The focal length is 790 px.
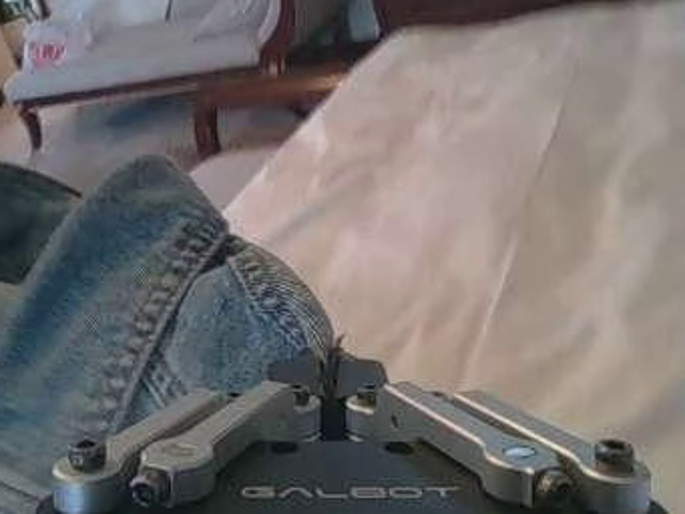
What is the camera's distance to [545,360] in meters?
0.68

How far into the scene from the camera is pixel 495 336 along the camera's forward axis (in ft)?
2.35

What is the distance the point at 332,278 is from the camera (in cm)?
87.9

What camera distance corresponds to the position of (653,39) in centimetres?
124.9

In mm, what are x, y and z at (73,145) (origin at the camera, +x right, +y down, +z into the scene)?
(-1342, -555, 3796)

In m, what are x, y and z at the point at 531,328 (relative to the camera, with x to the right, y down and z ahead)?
(0.166, 0.062, 0.718)

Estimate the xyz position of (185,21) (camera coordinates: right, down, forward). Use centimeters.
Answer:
(-76.4, -115.1, 370.4)

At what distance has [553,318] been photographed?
0.72 meters

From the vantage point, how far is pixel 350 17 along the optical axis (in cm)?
354.0

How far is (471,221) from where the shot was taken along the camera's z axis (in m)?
0.89

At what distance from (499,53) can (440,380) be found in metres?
0.83

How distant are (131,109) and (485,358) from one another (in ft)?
12.02

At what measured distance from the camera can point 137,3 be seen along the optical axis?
407.4 cm

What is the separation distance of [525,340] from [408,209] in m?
0.31

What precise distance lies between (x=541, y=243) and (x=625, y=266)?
0.10 metres

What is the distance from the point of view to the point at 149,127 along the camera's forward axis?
12.152ft

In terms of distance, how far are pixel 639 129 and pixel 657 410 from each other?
0.50 m

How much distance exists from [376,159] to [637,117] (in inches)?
13.81
